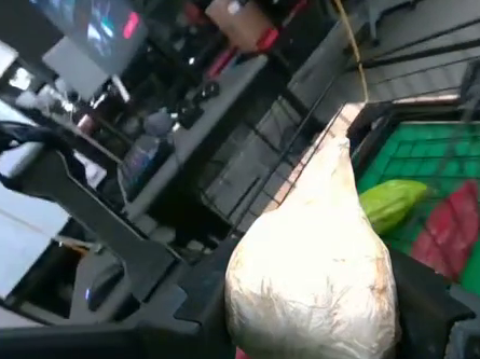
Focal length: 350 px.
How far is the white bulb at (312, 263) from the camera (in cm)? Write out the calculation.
Physical span ~ 3.9 cm
Edge pixels: (225, 279), (387, 251)
Span in pixels = sqrt((387 - 225)**2 + (279 - 251)**2) = 164 px
Depth = focal length * physical span / span in pixels = 350 * 3.9 / 164 = 8.3 cm
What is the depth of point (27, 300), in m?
2.75
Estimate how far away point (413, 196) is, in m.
0.36
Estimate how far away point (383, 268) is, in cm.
8.1
